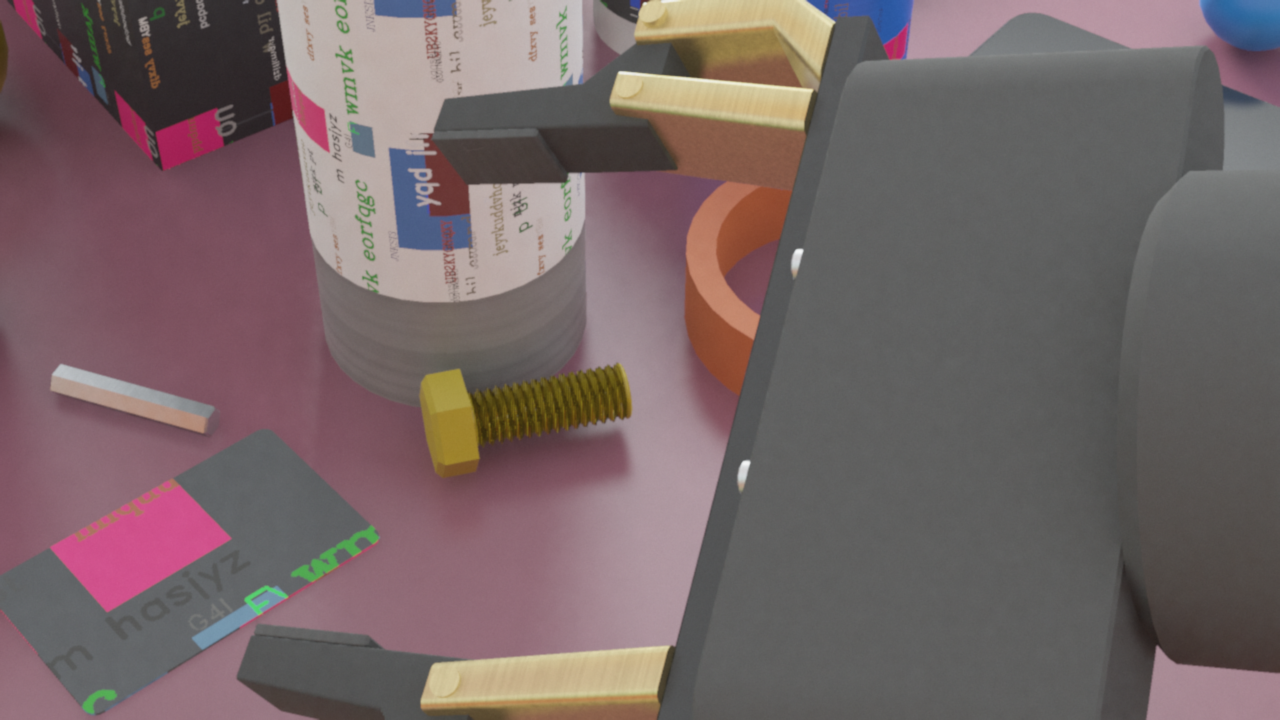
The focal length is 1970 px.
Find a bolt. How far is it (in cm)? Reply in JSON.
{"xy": [514, 411], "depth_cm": 52.2}
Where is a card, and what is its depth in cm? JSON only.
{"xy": [180, 569], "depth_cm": 50.2}
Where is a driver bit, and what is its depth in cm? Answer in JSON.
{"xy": [135, 400], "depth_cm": 53.7}
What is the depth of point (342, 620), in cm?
49.2
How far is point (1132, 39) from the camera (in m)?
0.677
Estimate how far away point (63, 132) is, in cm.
63.5
